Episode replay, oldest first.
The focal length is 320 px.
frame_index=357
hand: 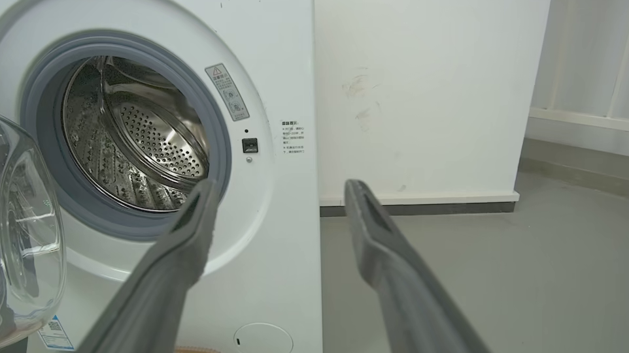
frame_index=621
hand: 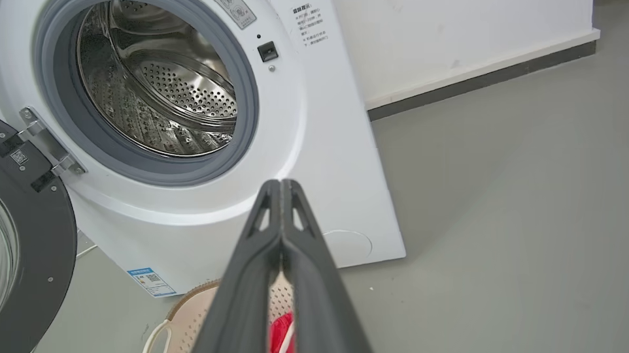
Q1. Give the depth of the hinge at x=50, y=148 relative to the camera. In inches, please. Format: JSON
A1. {"answer_in": 19.6}

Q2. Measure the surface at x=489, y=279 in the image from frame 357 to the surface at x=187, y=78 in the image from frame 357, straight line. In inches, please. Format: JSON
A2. {"answer_in": 35.0}

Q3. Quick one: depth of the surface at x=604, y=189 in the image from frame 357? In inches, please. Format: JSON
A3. {"answer_in": 54.2}

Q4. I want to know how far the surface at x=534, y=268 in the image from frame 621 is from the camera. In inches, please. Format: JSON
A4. {"answer_in": 23.7}

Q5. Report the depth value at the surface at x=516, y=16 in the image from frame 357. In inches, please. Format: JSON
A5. {"answer_in": 37.0}

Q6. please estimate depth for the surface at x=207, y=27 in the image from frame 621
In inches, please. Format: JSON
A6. {"answer_in": 15.7}

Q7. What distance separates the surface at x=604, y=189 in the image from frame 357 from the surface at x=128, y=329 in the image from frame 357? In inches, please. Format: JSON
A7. {"answer_in": 69.4}

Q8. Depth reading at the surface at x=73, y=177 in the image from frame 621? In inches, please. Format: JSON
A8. {"answer_in": 21.6}

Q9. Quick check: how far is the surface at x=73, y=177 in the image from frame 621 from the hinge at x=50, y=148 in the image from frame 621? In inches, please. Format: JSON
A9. {"answer_in": 2.8}

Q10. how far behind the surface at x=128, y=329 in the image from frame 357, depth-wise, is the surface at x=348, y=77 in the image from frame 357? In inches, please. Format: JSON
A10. {"answer_in": 36.6}

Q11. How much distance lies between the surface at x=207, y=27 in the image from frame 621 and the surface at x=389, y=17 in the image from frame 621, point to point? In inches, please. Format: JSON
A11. {"answer_in": 26.9}

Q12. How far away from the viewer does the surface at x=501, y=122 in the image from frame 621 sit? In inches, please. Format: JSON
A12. {"answer_in": 36.2}

